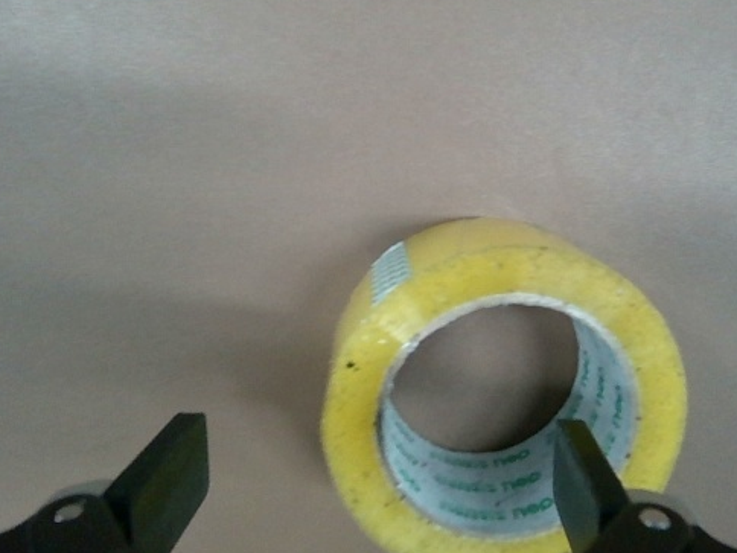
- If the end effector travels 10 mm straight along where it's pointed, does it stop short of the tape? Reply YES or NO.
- YES
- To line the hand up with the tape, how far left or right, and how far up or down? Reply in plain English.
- 27 mm to the right and 33 mm down.
